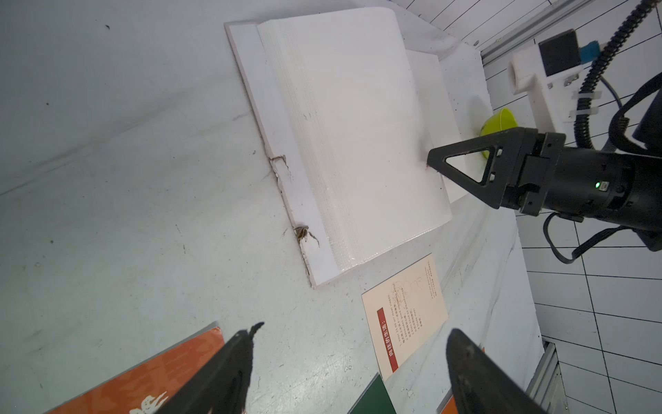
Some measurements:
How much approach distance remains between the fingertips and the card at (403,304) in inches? 5.8
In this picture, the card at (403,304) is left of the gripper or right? right
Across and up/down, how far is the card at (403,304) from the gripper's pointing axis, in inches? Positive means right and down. 3.1, 5.7
